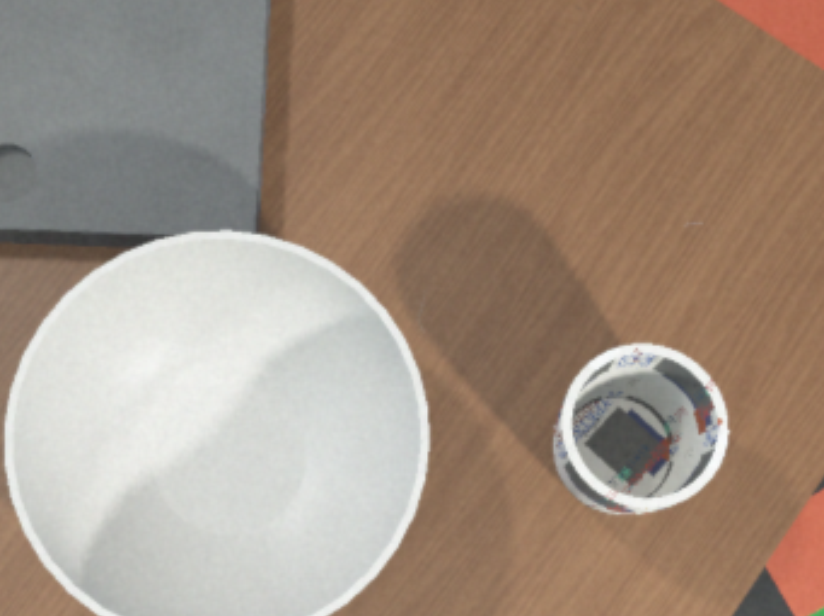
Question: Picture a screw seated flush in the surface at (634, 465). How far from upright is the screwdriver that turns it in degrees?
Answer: about 0°

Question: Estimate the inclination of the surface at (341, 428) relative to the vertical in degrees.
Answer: about 54°

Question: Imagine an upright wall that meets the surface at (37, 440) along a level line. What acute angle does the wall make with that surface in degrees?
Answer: about 21°

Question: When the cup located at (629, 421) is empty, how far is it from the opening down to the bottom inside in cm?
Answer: about 5.9 cm

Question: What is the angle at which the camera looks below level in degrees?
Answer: about 75°

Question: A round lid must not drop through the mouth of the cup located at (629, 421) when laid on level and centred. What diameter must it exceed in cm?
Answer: about 5.4 cm

